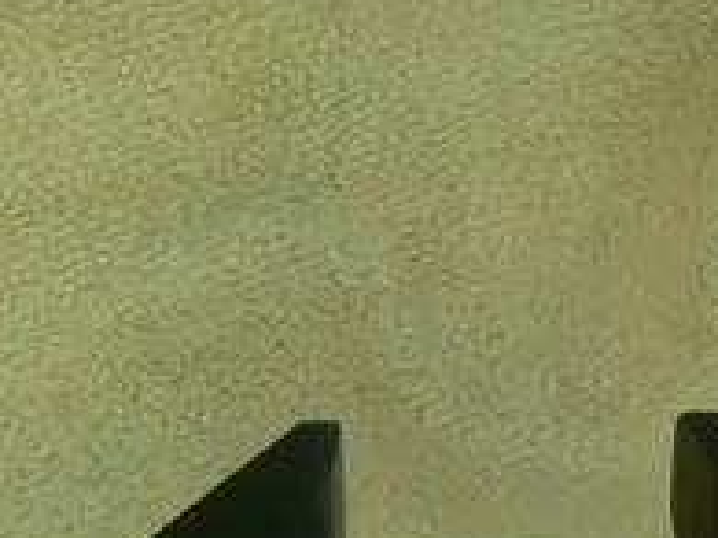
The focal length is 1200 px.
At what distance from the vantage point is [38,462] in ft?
0.661

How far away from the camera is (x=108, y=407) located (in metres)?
0.204

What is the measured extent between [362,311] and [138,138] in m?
0.050

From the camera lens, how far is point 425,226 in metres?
0.217

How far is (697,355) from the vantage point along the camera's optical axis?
22.9 centimetres

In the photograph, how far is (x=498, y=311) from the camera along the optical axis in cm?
22.1

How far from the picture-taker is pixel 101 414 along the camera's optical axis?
20.4cm

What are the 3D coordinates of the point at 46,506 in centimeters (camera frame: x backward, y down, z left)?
(-20.3, 4.0, 5.3)

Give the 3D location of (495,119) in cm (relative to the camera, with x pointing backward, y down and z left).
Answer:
(-21.9, -2.7, -2.5)

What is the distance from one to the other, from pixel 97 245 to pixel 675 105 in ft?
0.363

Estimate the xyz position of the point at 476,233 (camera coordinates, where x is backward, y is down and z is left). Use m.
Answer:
(-0.219, -0.006, -0.022)

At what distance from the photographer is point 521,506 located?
22.4 cm

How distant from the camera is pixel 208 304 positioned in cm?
20.7

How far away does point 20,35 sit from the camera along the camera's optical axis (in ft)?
0.638
